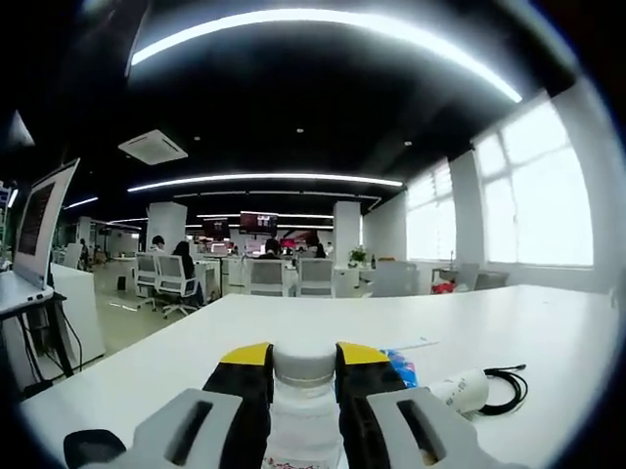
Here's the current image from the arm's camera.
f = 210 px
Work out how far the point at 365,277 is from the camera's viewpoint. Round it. approximately 4.86 m
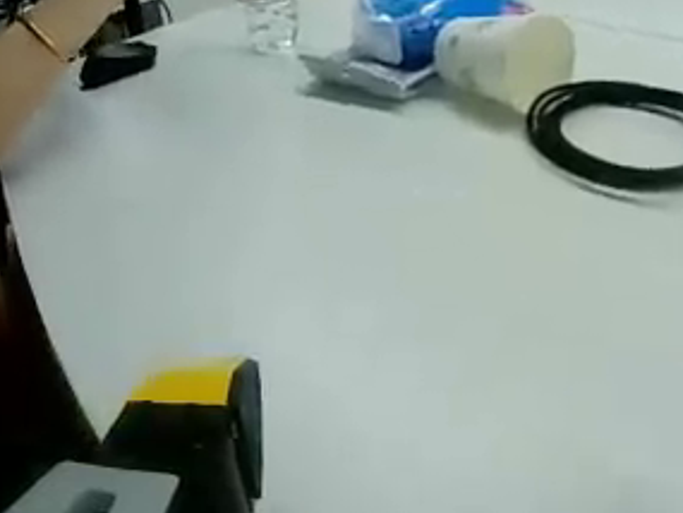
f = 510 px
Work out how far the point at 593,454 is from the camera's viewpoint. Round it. approximately 0.14 m
